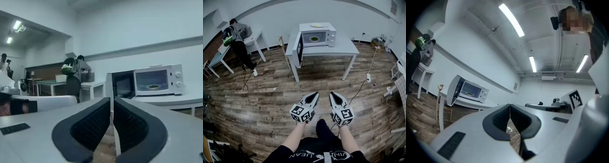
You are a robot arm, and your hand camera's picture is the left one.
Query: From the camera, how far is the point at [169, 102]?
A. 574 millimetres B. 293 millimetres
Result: A.
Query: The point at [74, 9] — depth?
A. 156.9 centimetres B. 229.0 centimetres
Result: B.
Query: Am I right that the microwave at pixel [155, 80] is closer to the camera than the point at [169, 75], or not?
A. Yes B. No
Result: B.
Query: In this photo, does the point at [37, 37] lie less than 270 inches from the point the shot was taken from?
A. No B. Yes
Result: B.
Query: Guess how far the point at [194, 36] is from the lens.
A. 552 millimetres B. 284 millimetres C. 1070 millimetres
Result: C.
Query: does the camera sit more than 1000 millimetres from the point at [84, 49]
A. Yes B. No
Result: A.
